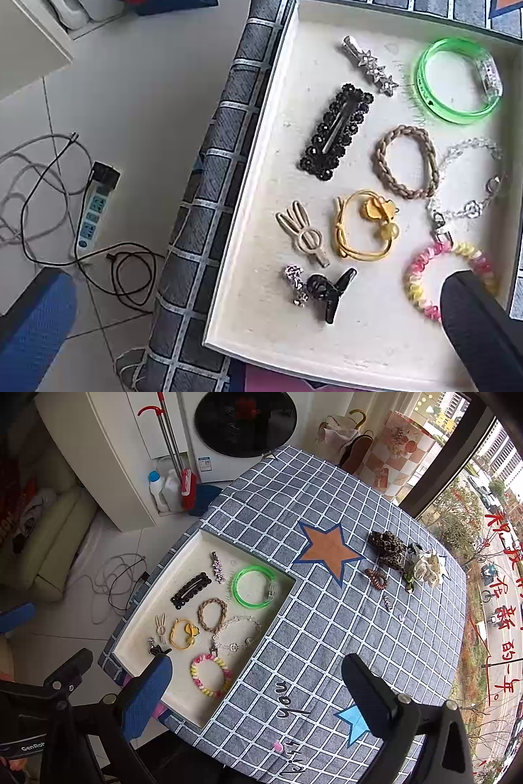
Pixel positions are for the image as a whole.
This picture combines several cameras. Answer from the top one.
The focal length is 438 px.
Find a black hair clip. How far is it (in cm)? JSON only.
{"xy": [337, 126], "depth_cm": 34.5}
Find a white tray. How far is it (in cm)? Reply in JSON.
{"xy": [286, 116], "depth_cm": 36.2}
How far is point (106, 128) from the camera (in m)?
1.013
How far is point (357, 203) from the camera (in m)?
0.328
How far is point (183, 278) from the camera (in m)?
0.327
